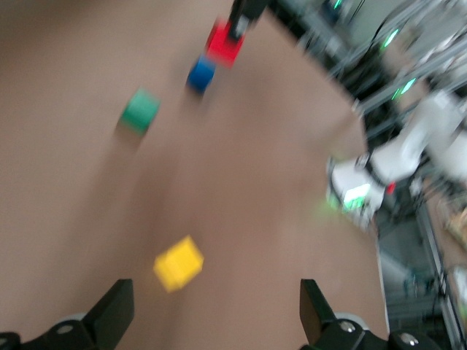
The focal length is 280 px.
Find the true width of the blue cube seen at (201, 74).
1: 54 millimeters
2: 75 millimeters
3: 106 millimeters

1

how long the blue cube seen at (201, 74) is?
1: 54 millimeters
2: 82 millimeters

2

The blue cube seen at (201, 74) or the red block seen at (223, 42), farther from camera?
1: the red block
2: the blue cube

2

